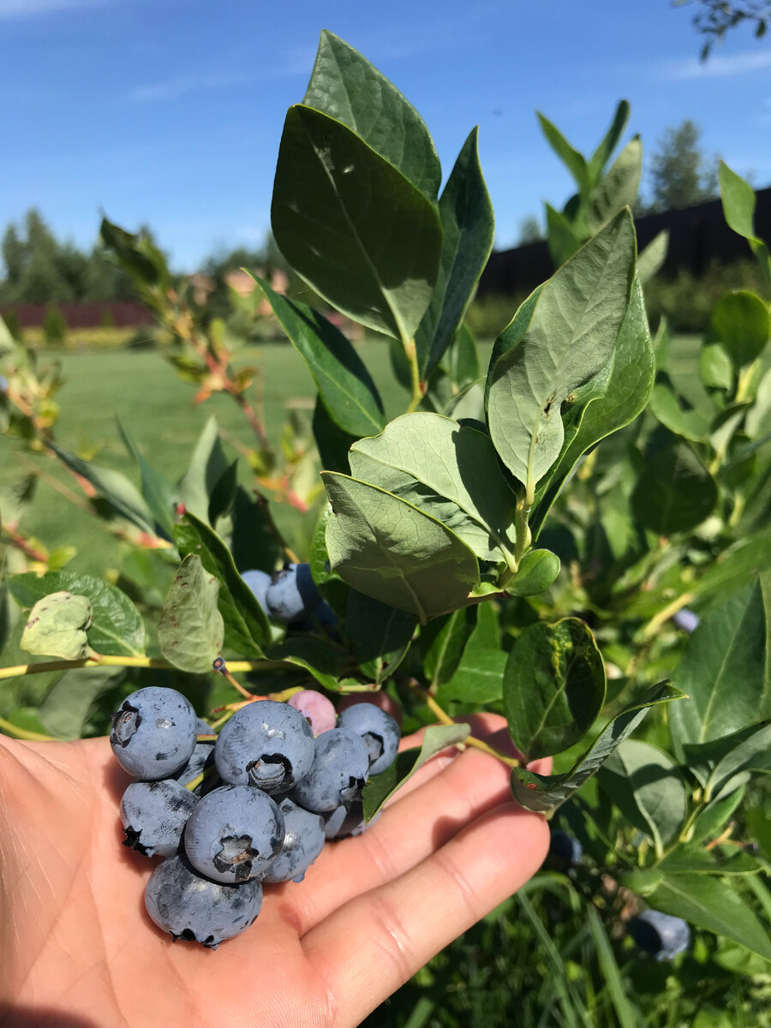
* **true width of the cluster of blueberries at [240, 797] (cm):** 5.1
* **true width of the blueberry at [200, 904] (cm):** 2.1
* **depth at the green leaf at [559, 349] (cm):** 15.0
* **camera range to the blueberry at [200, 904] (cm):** 18.0
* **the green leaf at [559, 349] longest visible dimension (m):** 0.042
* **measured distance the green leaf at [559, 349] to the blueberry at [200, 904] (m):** 0.116
